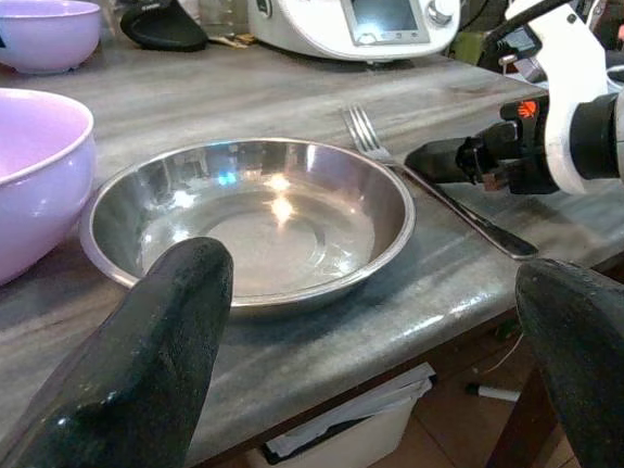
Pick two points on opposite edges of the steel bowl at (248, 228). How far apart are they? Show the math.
Real size ≈ 15.1 cm
Edge pixels: (80, 228), (412, 228)
Apparent size = 412 − 80 = 332 px
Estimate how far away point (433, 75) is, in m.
0.570
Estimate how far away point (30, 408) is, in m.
0.056
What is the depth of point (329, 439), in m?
0.693
